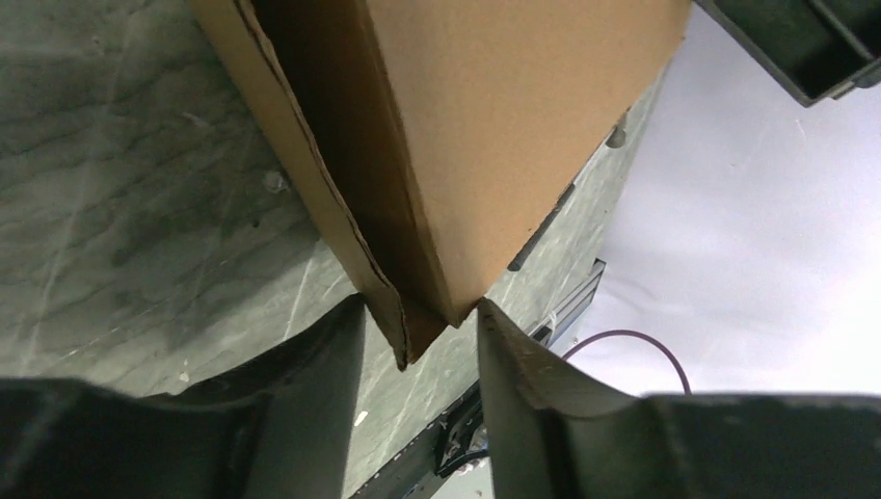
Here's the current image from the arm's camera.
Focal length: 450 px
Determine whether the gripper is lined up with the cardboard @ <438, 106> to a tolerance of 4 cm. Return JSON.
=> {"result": false}
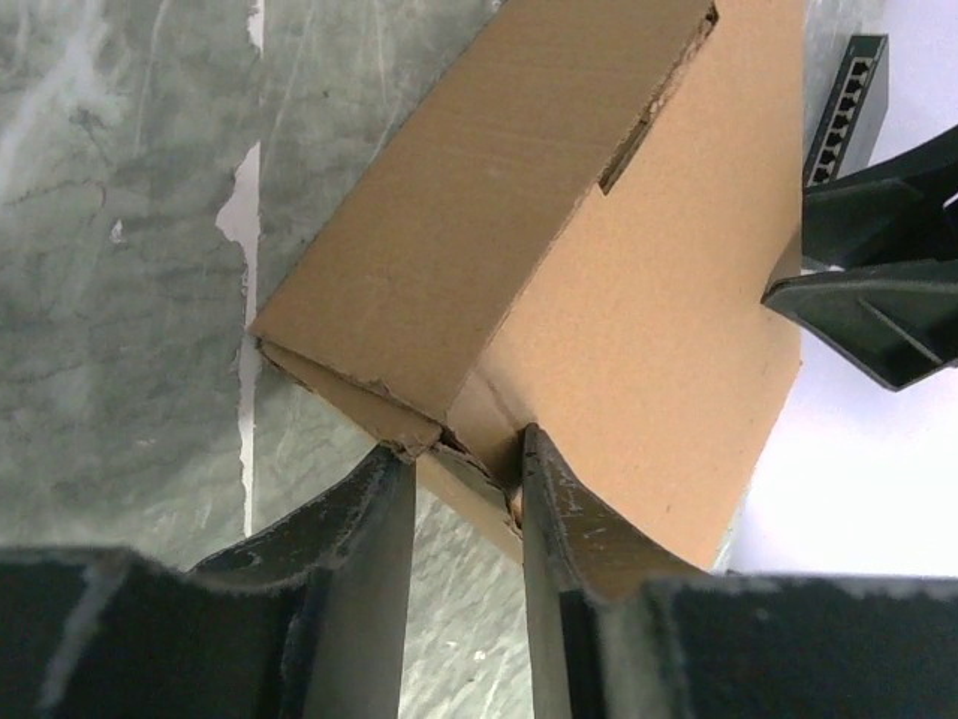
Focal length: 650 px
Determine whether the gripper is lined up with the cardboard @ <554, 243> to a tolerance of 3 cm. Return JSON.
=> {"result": false}
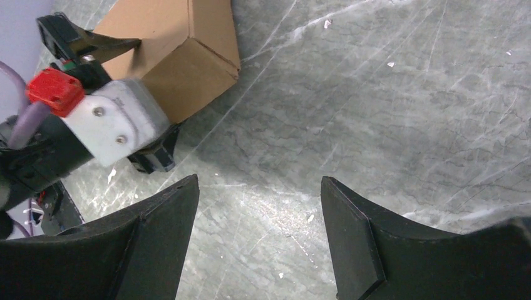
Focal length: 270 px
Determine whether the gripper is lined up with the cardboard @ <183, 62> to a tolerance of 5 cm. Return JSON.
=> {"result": false}
